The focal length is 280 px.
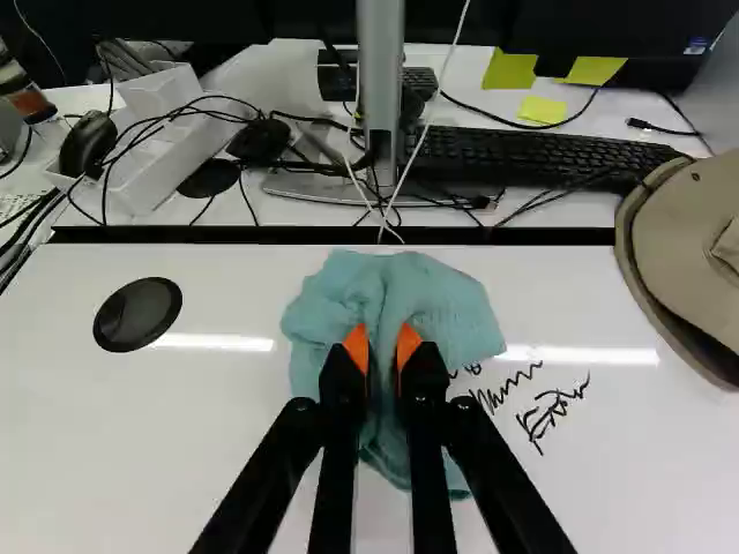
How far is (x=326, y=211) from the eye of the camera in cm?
36.8

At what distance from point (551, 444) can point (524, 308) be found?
0.426ft

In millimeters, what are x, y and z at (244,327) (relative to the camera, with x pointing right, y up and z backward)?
(-141, -41, -287)

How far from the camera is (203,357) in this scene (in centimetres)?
27.0

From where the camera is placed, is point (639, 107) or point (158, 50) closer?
point (158, 50)

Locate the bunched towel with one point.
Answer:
[403,290]

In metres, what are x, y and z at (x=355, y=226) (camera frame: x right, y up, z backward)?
(-0.032, 0.079, -0.354)

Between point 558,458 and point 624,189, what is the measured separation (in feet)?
1.216

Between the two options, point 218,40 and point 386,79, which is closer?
point 386,79

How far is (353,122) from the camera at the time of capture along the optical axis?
46.5cm

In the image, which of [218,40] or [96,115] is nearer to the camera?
[218,40]

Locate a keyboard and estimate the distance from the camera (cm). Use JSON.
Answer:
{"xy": [520, 157], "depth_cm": 37.6}

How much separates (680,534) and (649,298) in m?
0.217

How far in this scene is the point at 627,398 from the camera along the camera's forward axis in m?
0.249

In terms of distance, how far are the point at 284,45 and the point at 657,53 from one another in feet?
1.547

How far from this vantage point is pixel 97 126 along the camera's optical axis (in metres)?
0.358

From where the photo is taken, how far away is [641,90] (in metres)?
0.548

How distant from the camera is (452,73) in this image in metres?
0.576

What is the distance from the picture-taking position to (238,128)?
0.453 meters
